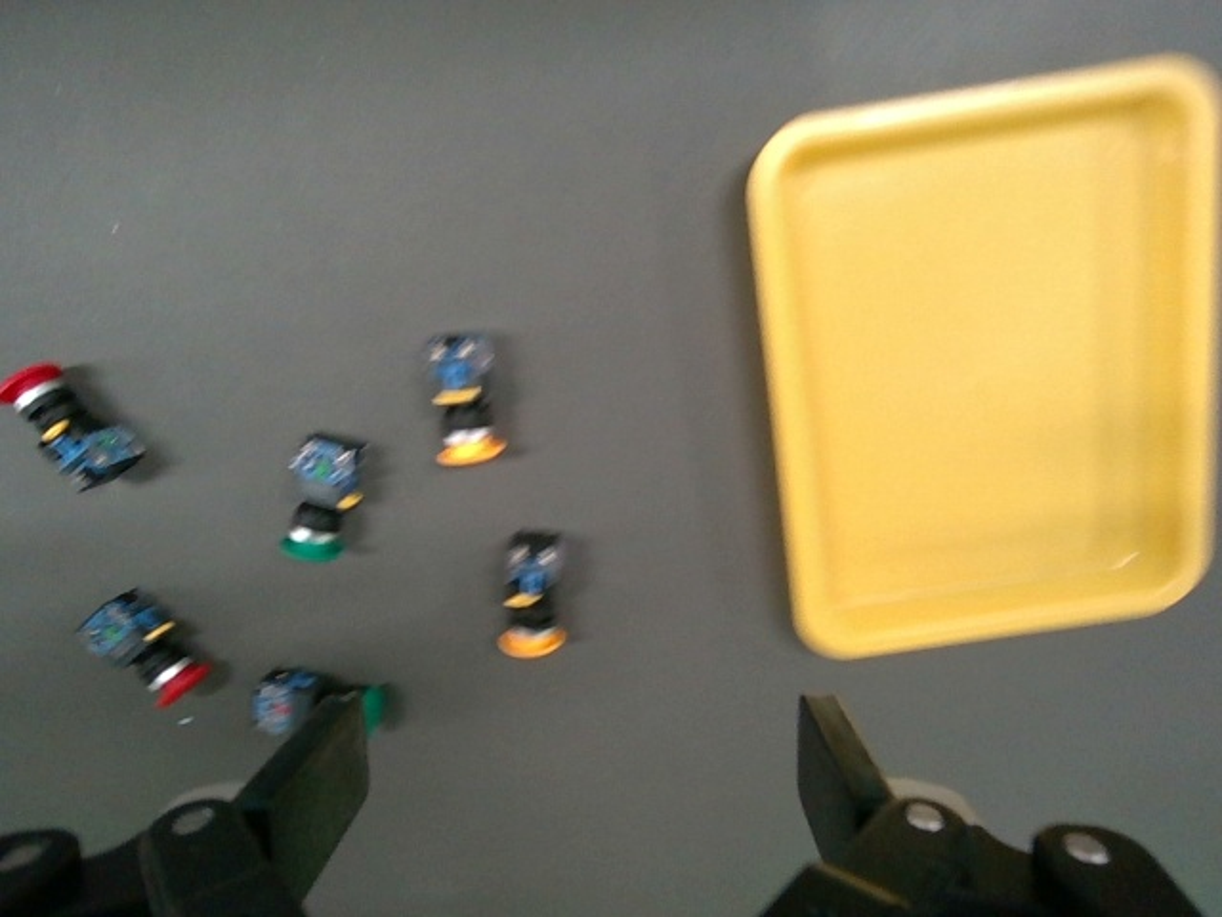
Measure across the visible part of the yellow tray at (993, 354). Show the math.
Actual size ≈ 33.5 cm
Edge pixels: (976, 88), (1037, 631)
Size in the image = √((1037 − 976)² + (631 − 88)²) = 546 px
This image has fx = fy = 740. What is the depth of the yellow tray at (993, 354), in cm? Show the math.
Depth = focal length × actual size / size in the image = 740 × 33.5 / 546 = 45.4 cm
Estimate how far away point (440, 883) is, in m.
0.564
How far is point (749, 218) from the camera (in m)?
0.451
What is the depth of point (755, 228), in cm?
42.5
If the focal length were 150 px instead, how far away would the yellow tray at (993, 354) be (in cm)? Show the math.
Depth = focal length × actual size / size in the image = 150 × 33.5 / 546 = 9.2 cm
